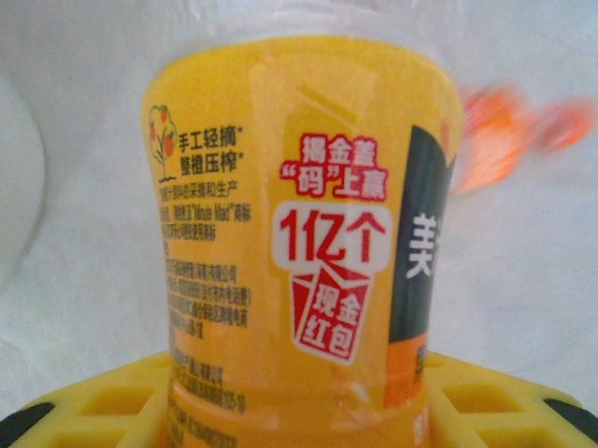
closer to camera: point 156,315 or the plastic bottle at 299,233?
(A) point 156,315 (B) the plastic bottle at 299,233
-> B
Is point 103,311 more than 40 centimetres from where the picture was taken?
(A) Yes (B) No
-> B
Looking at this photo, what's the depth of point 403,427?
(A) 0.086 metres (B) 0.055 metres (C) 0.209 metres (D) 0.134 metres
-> B
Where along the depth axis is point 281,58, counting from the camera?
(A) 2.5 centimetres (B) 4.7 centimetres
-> B
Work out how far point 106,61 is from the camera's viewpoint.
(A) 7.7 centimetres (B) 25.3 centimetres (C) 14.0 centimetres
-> B
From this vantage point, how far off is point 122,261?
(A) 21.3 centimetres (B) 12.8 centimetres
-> A
